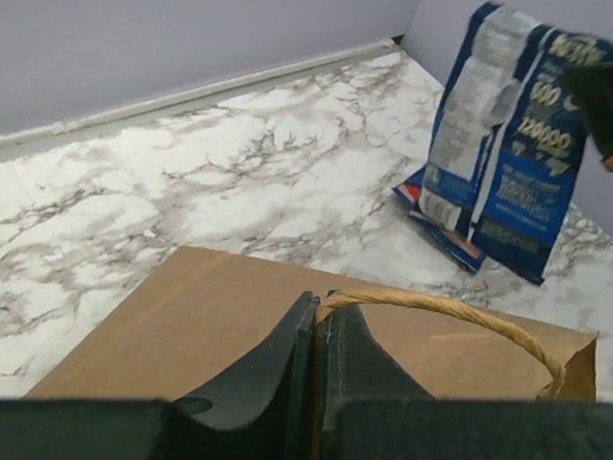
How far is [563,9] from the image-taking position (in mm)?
685

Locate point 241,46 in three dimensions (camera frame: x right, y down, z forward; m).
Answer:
(-0.082, -0.235, 0.712)

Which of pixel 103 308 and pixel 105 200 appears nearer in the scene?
pixel 103 308

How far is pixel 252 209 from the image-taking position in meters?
0.599

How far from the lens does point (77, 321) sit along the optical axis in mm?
480

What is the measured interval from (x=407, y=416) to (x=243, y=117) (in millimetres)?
675

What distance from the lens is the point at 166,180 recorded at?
0.598 metres

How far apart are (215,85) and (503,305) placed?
44.5cm

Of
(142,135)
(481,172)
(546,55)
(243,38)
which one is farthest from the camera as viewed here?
(243,38)

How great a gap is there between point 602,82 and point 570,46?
4.7cm

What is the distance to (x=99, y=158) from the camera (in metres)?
0.598

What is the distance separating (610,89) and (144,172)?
1.485 feet

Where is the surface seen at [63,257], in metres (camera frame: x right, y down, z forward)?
(-0.221, 0.025, 0.515)

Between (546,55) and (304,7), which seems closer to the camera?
(546,55)

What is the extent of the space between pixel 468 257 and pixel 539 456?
60.9cm

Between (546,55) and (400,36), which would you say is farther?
(400,36)

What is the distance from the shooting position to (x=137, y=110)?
2.145 ft

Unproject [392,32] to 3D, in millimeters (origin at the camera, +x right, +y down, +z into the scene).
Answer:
(141, -323, 888)

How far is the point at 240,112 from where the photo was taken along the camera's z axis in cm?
69.2

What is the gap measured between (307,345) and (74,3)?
0.543 m

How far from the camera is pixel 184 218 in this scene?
1.877 ft

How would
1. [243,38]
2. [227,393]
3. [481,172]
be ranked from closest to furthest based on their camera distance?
[227,393]
[481,172]
[243,38]

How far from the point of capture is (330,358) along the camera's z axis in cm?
9.5
